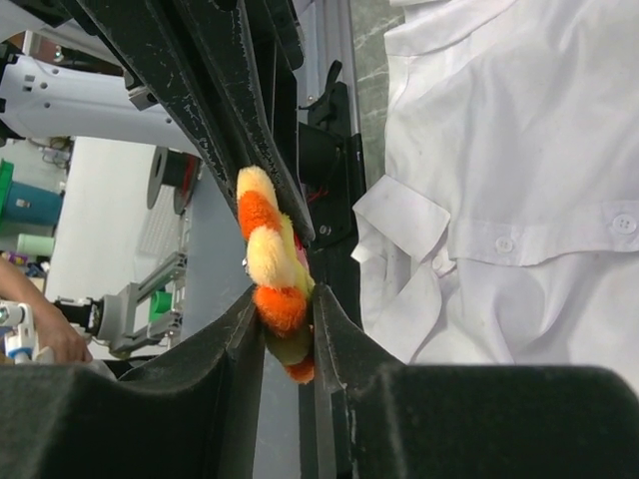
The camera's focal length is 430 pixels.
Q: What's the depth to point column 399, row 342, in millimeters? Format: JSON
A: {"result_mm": 343}
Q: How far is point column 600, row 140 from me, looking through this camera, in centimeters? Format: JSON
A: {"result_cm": 26.9}
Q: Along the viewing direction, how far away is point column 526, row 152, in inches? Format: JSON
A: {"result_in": 11.9}
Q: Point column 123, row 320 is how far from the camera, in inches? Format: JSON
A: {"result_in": 39.8}
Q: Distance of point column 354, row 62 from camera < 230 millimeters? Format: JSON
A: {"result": false}
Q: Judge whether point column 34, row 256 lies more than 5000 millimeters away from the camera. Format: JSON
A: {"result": false}
